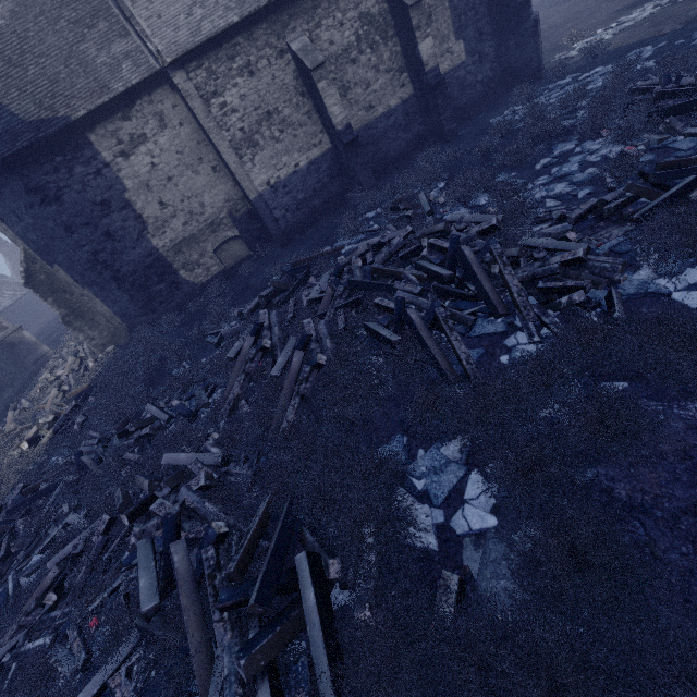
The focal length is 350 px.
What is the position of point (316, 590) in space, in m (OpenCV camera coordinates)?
(-0.34, 2.59, 3.72)

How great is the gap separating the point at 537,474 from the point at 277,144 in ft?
47.1

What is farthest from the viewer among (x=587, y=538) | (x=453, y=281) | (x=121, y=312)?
(x=121, y=312)

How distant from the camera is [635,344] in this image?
4.21 meters

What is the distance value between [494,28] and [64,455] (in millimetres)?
22566

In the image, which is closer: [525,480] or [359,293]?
[525,480]

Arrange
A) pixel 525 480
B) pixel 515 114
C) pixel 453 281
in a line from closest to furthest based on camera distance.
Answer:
1. pixel 525 480
2. pixel 453 281
3. pixel 515 114

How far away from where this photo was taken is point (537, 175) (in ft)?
30.0

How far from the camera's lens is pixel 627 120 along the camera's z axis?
26.7 ft

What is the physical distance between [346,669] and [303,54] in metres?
16.1

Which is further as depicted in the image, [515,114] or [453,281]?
[515,114]

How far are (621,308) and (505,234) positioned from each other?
3.60m

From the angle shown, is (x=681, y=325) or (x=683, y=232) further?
(x=683, y=232)

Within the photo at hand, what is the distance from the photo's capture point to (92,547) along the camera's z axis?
6.12 meters

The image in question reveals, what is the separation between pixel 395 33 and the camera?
44.7 ft

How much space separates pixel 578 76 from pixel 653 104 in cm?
724

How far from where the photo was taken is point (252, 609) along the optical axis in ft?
12.3

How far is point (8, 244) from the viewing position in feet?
182

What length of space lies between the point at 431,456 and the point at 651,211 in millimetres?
5515

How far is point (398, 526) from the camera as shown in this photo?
4.12 meters

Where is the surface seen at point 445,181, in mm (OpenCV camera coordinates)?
(3286, -5636, 11750)

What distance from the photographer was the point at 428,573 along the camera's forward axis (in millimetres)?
3775

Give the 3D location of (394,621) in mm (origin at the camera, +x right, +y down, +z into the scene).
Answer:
(453, 2670, 3410)
